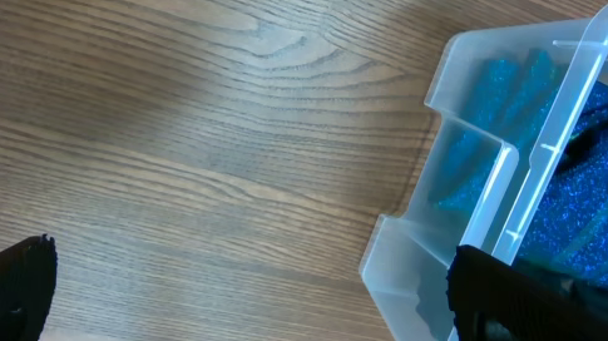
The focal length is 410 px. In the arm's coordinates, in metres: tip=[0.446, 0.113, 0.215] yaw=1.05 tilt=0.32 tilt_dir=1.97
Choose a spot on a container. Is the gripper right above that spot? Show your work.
Container: pixel (597, 47)
Going straight down, the gripper lands at: (191, 103)
Offset right in the image ~ 0.193 m
Offset up in the image ~ 0.049 m
Image right, in the arm's axes = (cos(yaw), sin(yaw)) = (cos(1.05), sin(1.05)) = (0.498, 0.867)
Image up, in the arm's axes = (-sin(yaw), cos(yaw)) = (-0.867, 0.498)
Move = offset right * image right + offset up * image up = 0.193 * (0.498, 0.867) + 0.049 * (-0.867, 0.498) = (0.054, 0.192) m
Target = tip + move = (0.446, 0.113) + (0.054, 0.192) = (0.500, 0.305) m
Length of the move = sqrt(0.054**2 + 0.192**2) = 0.199 m
Lined up (within 0.02 m)? 0.199 >= 0.02, so no
